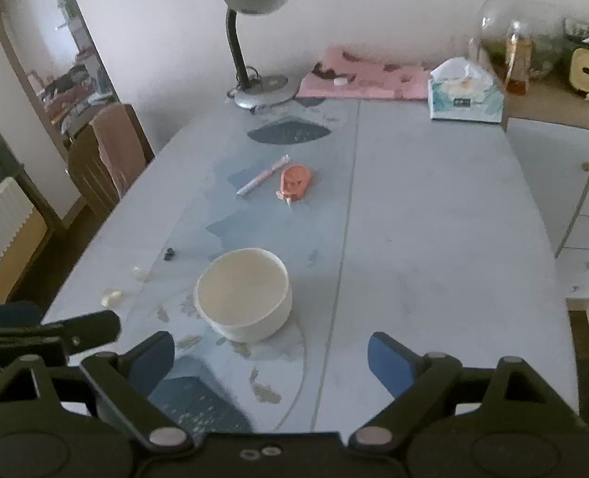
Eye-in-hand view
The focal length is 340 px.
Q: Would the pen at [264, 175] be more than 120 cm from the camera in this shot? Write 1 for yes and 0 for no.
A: 0
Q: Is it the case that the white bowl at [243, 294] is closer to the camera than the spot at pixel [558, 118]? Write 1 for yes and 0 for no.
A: 1
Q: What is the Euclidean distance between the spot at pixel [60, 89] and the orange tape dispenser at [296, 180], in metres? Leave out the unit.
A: 3.912
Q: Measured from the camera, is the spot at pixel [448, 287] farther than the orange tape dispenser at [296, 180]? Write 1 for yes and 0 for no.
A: 0
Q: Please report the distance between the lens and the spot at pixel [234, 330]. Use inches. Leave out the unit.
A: 14.5
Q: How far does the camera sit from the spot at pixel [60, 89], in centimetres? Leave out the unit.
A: 300.5
